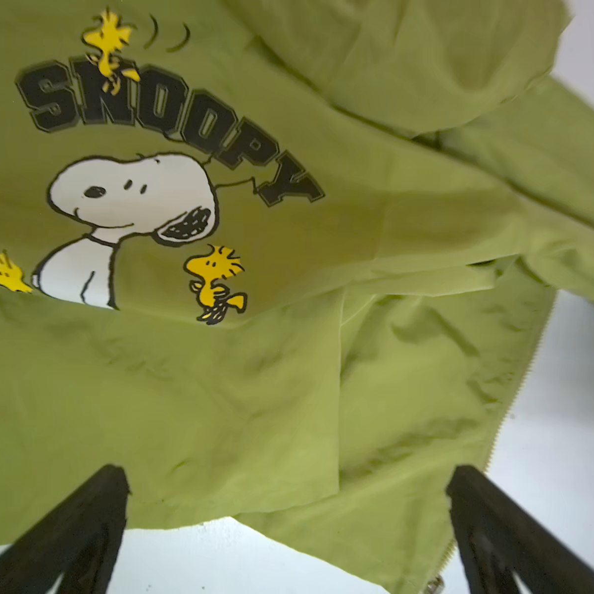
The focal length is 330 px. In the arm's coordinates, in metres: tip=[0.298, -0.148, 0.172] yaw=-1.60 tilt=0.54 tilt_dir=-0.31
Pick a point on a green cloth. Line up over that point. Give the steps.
Green cloth: at (288, 370)
Where the gripper would land: (253, 386)
Offset right in the image ≈ 0.025 m
Offset up in the image ≈ 0.011 m
Image right, in the arm's axes = (cos(yaw), sin(yaw)) = (cos(-1.60), sin(-1.60)) = (-0.029, -1.000)
Image up, in the arm's axes = (-sin(yaw), cos(yaw)) = (1.000, -0.029)
Move = offset right * image right + offset up * image up = 0.025 * (-0.029, -1.000) + 0.011 * (1.000, -0.029) = (0.010, -0.025) m
Goal = tip + move = (0.298, -0.148) + (0.010, -0.025) = (0.308, -0.173) m
Length of the move = sqrt(0.010^2 + (-0.025)^2) = 0.027 m
Lined up to begin with (within 0.02 m)? 0.027 >= 0.02, so no
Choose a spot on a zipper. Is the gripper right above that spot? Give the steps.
Zipper: at (447, 560)
Where the gripper would land: (253, 386)
Offset right in the image ≈ 0.163 m
Offset up in the image ≈ -0.143 m
Image right, in the arm's axes = (cos(yaw), sin(yaw)) = (cos(-1.60), sin(-1.60)) = (-0.029, -1.000)
Image up, in the arm's axes = (-sin(yaw), cos(yaw)) = (1.000, -0.029)
Move = offset right * image right + offset up * image up = 0.163 * (-0.029, -1.000) + (-0.143) * (1.000, -0.029) = (-0.148, -0.159) m
Goal = tip + move = (0.298, -0.148) + (-0.148, -0.159) = (0.150, -0.307) m
Length of the move = sqrt((-0.148)^2 + (-0.159)^2) = 0.217 m
Lined up (within 0.02 m)? 0.217 >= 0.02, so no
